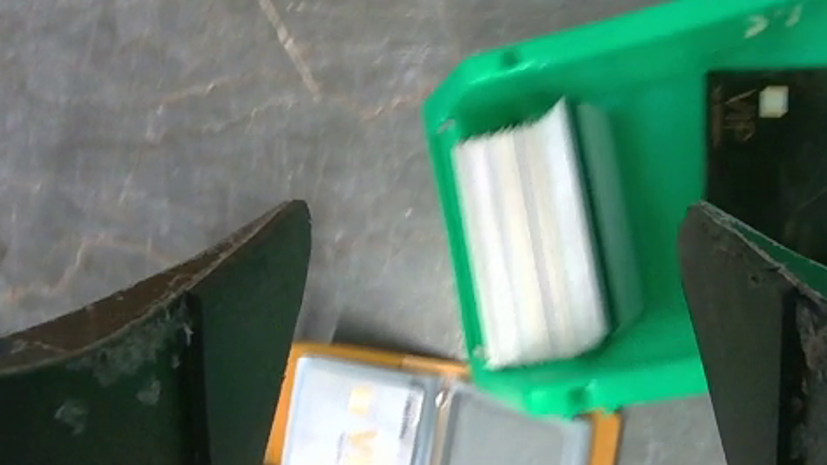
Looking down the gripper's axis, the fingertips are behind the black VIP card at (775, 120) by 97 millimetres.
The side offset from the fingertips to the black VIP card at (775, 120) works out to 114 millimetres right.
